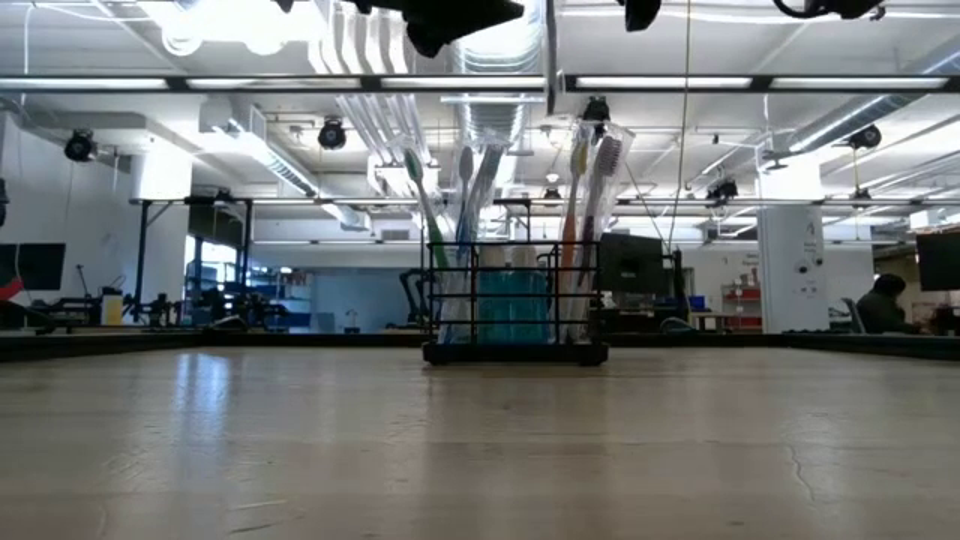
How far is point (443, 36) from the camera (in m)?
0.46
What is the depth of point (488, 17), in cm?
44.6
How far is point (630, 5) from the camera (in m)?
0.47
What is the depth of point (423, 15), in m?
0.46
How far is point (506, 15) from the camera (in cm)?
44.7
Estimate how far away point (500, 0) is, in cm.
44.5
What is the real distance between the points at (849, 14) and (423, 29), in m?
0.36
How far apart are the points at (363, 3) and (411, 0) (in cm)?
4.3
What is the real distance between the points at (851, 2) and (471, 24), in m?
0.30
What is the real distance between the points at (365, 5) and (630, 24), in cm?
24.5
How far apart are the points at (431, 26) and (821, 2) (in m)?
0.32
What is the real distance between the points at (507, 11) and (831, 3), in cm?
26.1
